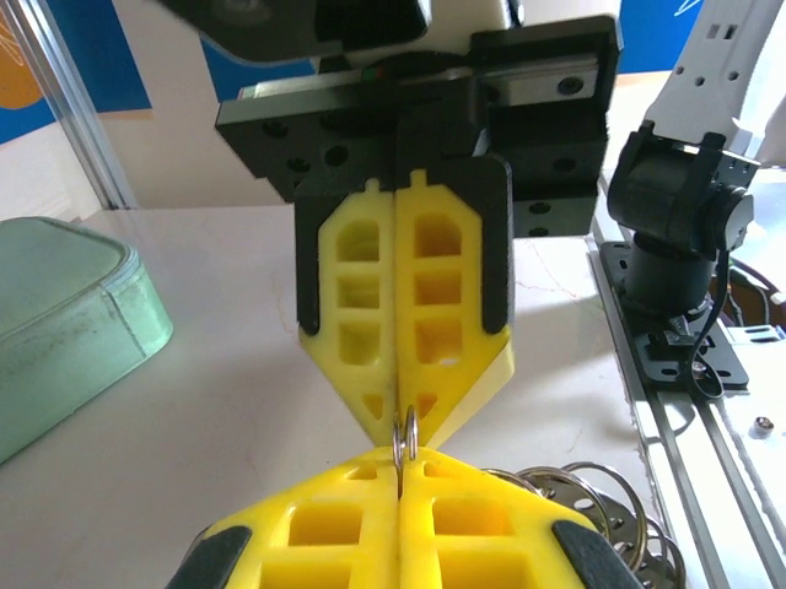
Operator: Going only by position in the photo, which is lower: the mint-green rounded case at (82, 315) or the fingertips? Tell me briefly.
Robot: The fingertips are lower in the photo.
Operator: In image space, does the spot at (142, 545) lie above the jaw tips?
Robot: No.
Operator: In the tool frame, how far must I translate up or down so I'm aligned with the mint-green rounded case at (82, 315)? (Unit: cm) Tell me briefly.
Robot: You'd move 10.6cm down.
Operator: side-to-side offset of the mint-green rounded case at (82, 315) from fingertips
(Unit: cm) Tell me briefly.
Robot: 24.7cm to the left, approximately.
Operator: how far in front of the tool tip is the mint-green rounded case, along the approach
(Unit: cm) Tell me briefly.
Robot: Something like 25.9cm.
